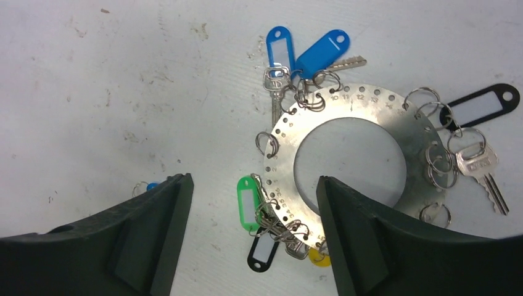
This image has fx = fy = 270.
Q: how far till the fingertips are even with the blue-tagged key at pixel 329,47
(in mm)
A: 116 millimetres
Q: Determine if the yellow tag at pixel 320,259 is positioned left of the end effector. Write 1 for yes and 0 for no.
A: 0
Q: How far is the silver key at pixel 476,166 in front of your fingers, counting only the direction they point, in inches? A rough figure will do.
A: 1 inch
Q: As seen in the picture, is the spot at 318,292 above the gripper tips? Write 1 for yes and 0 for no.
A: 0
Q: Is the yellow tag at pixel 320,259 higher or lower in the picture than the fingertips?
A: lower
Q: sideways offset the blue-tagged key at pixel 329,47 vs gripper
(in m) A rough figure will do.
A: 0.06 metres to the right
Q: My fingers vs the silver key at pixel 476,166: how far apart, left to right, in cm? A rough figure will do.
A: 16 centimetres to the right
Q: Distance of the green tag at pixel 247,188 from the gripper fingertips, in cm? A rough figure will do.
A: 10 centimetres
